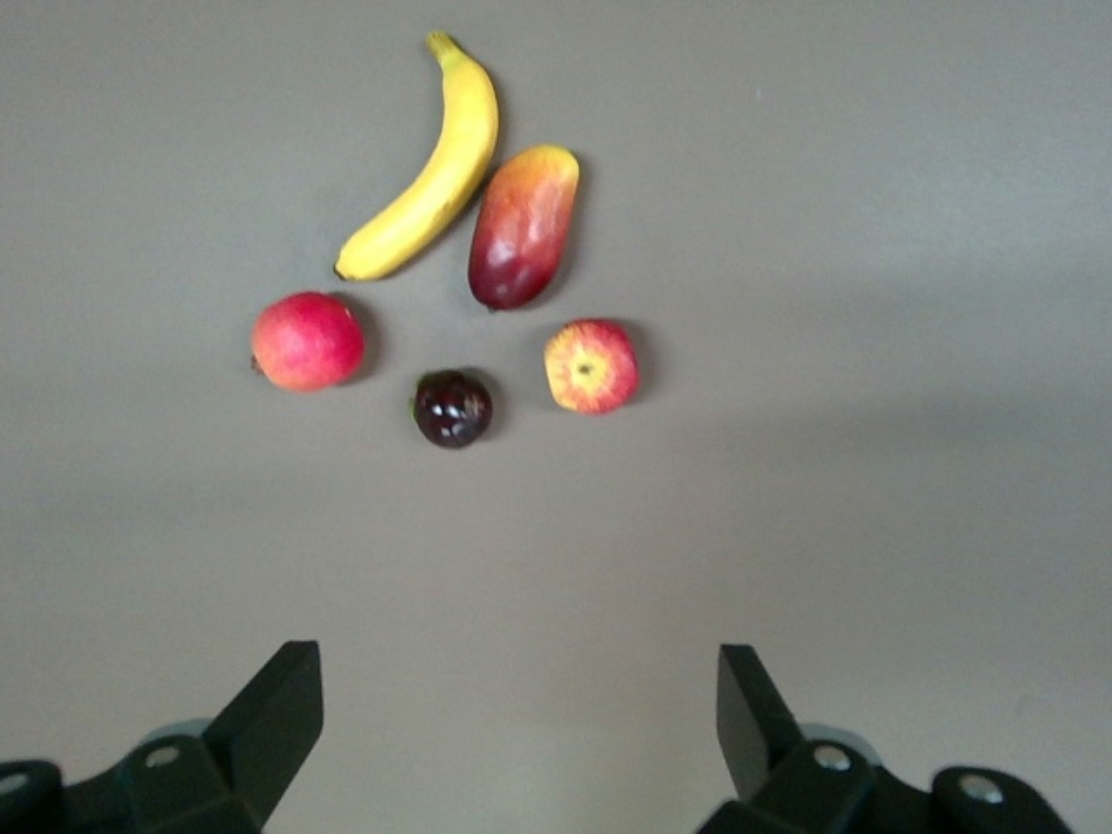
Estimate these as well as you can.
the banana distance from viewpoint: 0.481 m
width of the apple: 0.065 m
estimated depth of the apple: 0.469 m
